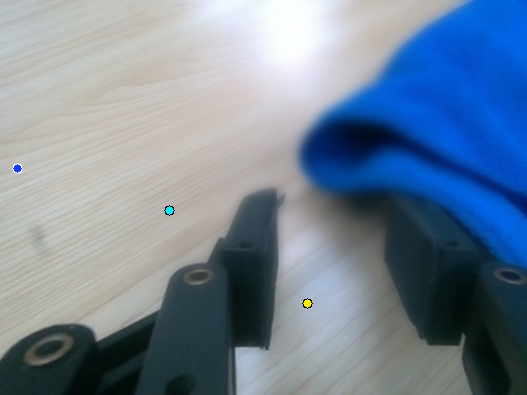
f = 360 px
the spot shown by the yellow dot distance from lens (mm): 125
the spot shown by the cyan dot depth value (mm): 151
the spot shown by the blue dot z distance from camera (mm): 172
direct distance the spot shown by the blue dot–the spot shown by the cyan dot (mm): 77
